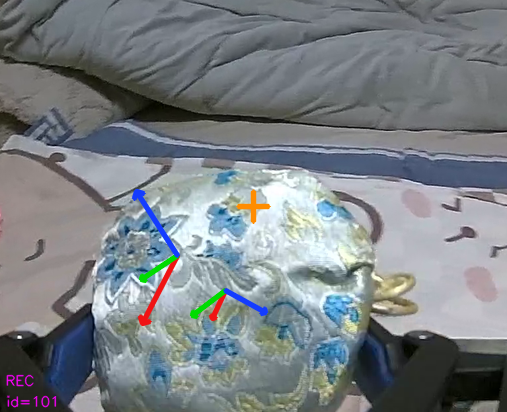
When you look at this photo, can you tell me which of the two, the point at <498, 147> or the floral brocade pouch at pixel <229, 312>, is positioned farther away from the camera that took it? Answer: The point at <498, 147>
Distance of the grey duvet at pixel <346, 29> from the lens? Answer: ~31 inches
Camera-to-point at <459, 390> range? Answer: ~3 inches
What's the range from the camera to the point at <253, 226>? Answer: ~4 inches
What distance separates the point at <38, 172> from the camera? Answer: ~24 inches
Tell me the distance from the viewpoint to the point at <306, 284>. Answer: ~4 inches
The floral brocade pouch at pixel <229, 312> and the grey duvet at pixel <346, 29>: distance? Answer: ~30 inches
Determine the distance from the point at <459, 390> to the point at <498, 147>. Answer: ~25 inches
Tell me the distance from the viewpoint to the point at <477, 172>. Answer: ~23 inches
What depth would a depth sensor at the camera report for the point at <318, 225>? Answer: ~4 inches
